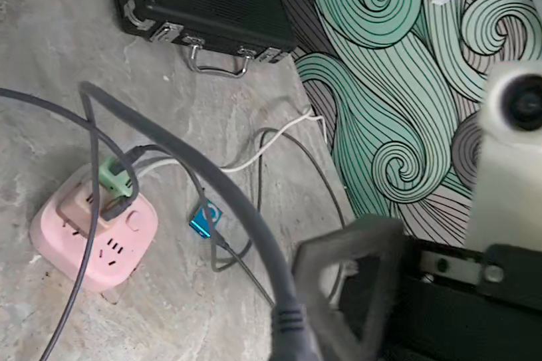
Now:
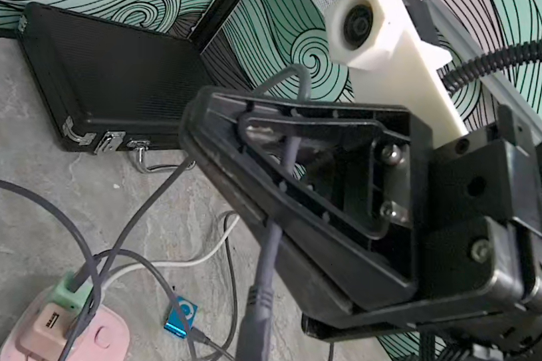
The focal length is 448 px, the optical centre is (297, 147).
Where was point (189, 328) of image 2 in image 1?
[213, 231]
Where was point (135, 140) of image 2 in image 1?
[191, 36]
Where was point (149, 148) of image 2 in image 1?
[203, 47]
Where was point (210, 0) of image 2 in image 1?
out of view
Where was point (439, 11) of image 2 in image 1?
out of view
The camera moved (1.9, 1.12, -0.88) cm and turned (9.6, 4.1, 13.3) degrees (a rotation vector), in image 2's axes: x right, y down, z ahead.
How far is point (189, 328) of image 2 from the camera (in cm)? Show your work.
Match in image 1: (213, 231)
Lens distortion: small, but non-square pixels can throw off triangulation
Depth by eye ~ 52.7 cm
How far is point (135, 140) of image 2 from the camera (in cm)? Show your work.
Match in image 1: (191, 36)
Lens distortion: small, but non-square pixels can throw off triangulation
Depth by eye ~ 62.2 cm
